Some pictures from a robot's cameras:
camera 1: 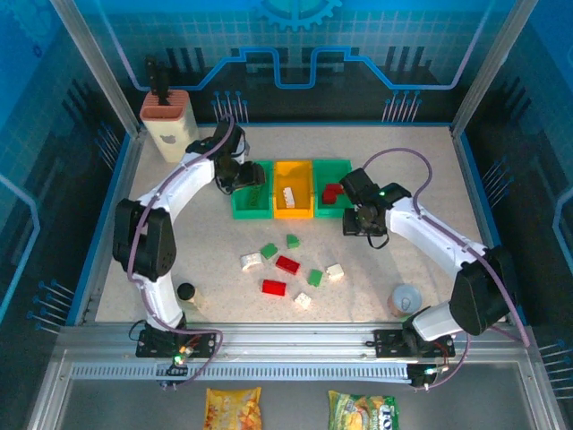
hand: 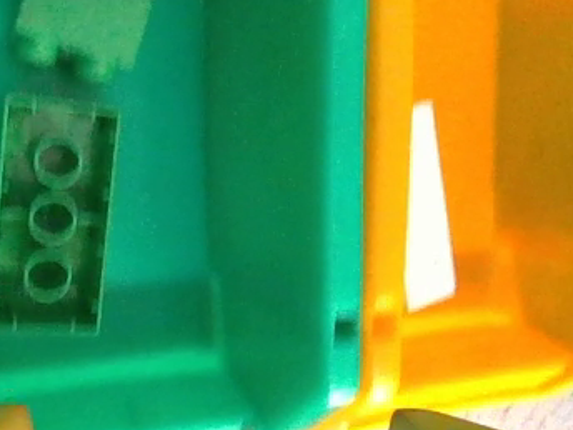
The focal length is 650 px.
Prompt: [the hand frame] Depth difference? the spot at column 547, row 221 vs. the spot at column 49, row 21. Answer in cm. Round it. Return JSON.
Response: {"value_cm": 9}

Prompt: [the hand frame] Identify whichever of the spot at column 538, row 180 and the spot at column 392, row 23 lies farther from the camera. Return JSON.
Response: {"value": "spot at column 538, row 180"}

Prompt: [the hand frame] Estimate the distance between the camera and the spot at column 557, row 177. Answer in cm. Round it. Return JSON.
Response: {"value_cm": 24}

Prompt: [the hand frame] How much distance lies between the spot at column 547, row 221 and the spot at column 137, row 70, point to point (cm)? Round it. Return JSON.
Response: {"value_cm": 16}

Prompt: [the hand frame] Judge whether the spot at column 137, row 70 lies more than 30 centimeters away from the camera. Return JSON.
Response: {"value": false}

